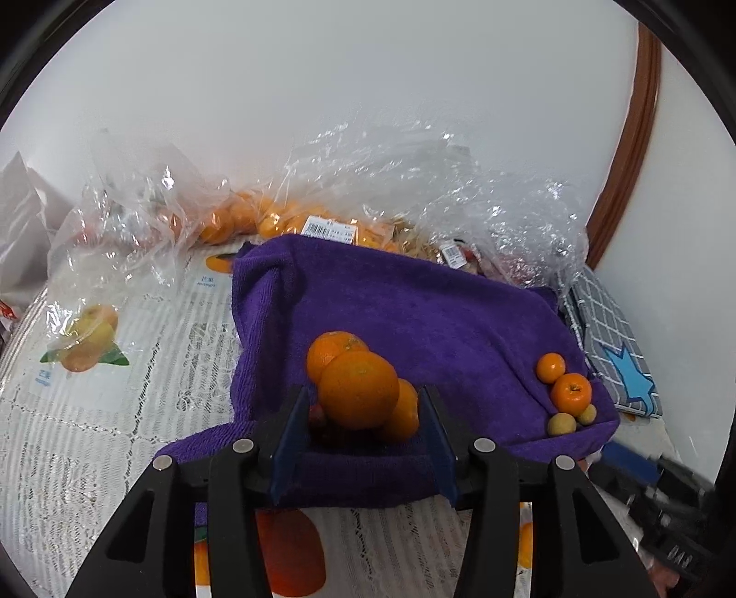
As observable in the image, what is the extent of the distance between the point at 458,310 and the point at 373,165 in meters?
0.210

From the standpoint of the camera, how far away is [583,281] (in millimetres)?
383

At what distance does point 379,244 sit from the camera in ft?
0.995

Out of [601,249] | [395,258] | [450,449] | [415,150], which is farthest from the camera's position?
[601,249]

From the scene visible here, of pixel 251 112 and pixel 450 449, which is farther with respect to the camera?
pixel 251 112

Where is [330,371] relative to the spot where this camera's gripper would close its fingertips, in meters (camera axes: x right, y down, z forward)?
(-0.015, -0.010, 0.000)

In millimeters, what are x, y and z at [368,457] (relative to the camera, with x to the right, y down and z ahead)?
(2, 62, 117)

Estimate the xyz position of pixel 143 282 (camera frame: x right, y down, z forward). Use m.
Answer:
(-0.189, -0.031, 0.187)

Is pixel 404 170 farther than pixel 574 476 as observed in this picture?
Yes

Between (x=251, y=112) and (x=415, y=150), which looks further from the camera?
(x=415, y=150)

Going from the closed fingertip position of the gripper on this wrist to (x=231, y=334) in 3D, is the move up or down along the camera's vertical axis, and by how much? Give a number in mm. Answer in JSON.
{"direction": "up", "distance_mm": 24}

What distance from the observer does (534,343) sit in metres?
0.290

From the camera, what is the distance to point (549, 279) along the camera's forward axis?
0.355 meters

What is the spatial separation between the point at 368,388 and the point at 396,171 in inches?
12.27

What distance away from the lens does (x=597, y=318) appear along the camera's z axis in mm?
353

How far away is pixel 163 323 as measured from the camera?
17.4 cm

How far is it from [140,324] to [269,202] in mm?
195

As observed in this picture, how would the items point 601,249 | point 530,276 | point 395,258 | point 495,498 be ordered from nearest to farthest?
point 495,498 → point 395,258 → point 530,276 → point 601,249

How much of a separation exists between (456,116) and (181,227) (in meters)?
0.395

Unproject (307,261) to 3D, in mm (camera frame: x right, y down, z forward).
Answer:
(-51, -53, 252)

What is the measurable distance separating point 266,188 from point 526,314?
0.350 metres

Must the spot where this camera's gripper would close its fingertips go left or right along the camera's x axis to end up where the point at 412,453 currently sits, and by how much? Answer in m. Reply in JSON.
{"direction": "right", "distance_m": 0.030}

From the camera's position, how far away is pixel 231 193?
286 millimetres

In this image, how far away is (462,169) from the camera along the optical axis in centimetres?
35.4

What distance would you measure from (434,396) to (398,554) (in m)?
0.094

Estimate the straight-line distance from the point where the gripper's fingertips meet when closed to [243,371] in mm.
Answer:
61

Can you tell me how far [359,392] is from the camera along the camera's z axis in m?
0.124
